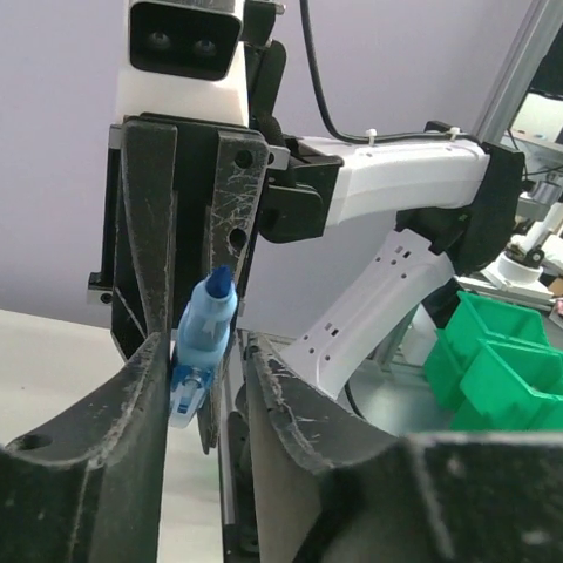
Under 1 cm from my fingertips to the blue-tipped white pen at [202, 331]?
No.
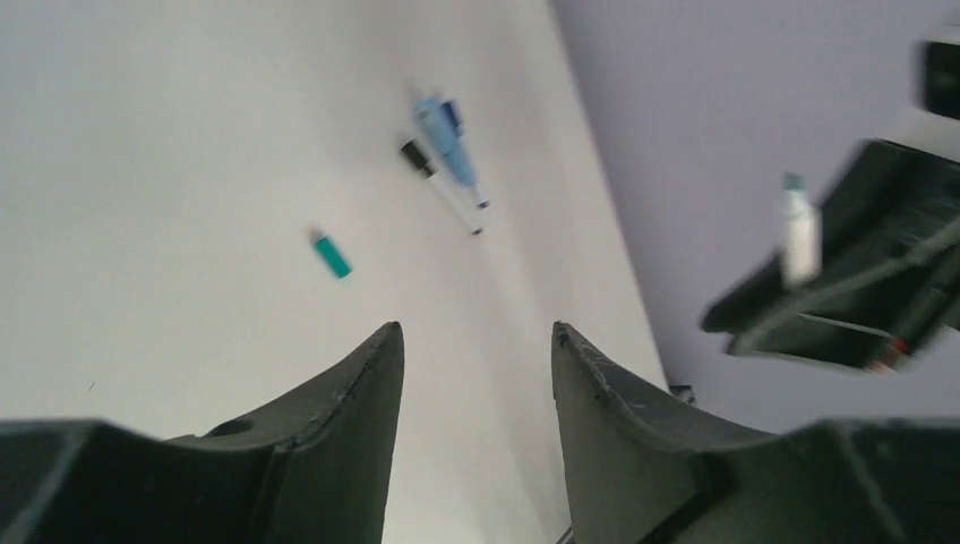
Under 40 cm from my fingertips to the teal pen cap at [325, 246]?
Yes.
